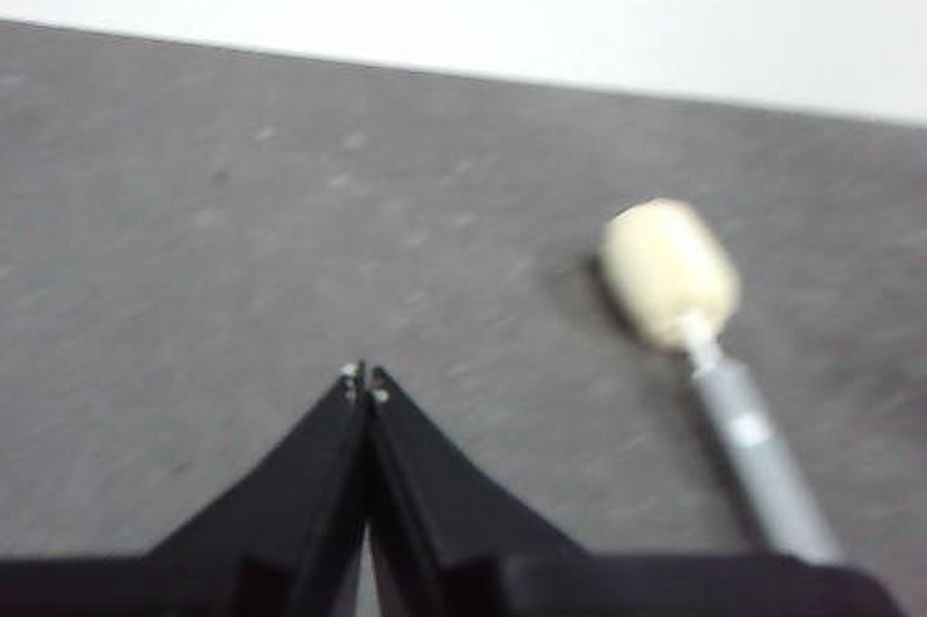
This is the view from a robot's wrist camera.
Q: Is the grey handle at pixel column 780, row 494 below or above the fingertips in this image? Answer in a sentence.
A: In the image, the grey handle at pixel column 780, row 494 is below the fingertips.
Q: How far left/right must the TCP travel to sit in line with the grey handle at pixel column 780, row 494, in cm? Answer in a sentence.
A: The lateral offset of the grey handle at pixel column 780, row 494 from the gripper fingertips is 15.9 cm to the right.
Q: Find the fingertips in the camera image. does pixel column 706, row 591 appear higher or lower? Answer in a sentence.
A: Pixel column 706, row 591 is lower in the camera image.
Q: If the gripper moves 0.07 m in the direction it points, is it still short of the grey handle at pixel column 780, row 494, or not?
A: yes
